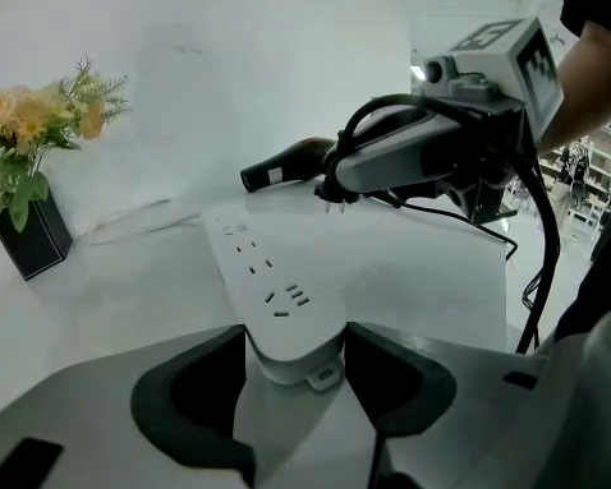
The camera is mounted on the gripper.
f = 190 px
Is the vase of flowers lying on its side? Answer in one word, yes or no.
No
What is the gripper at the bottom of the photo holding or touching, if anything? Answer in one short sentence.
It is holding the end of a white power strip.
Range to the point at (207, 280) in metres?
approximately 0.168 m
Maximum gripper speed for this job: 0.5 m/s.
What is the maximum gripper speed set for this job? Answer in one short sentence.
The maximum gripper speed is 0.5 m/s.
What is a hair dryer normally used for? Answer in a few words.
Drying wet hair.
depth of the black plug located at (334, 185)
[metres]
approximately 0.129 m
